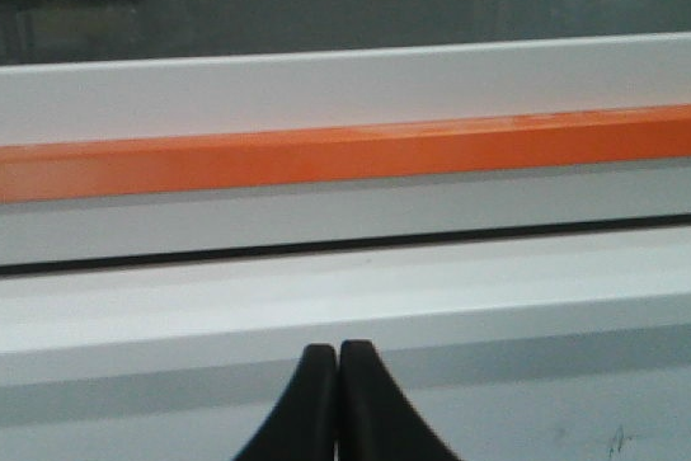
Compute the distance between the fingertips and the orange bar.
24.0 cm
